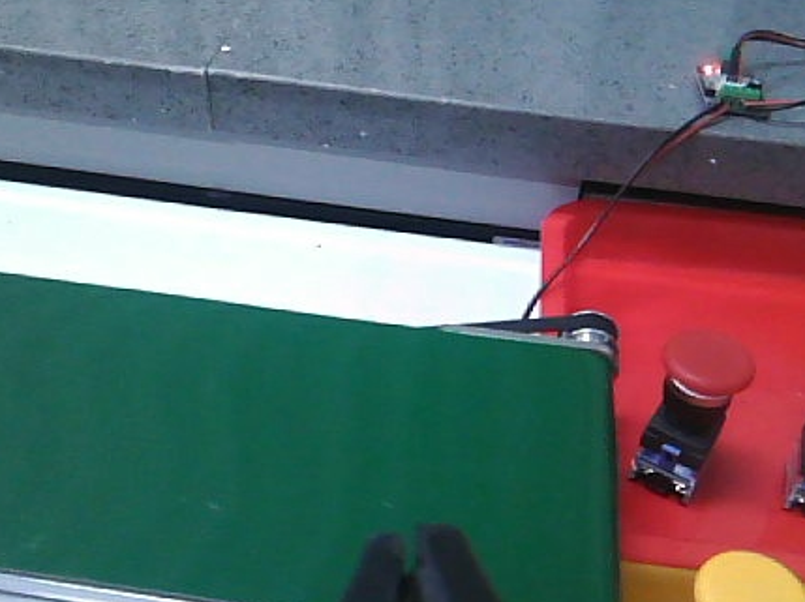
Is the red button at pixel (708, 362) too wide for the robot's fingers, which open to 3 in? Write 1 for yes and 0 for no. 0
Should the red button go left or right if it is to be horizontally centred in this photo? left
